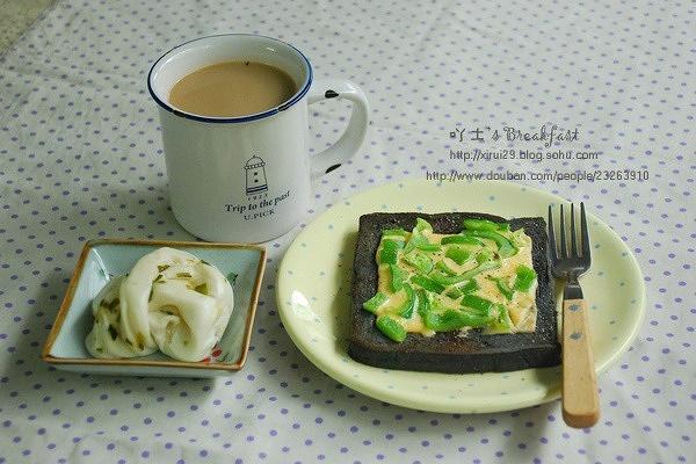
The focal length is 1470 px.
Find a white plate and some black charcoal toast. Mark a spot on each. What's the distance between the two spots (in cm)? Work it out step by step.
White plate: pixel (443, 392), depth ≈ 78.1 cm
Black charcoal toast: pixel (450, 342), depth ≈ 79.3 cm
Gap in the image plane ≈ 2.6 cm
Depth gap = 79.3 - 78.1 = 1.2 cm
Straight-line distance = √(gap in the image plane² + depth gap²) = √(2.6² + 1.2²) = 2.9 cm
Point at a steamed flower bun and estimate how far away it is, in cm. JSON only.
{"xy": [161, 309], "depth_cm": 80.3}
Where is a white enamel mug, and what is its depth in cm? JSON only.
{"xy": [247, 147], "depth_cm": 86.0}
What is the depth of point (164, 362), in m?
0.785
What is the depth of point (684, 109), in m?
1.023
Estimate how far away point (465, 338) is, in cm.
79.5
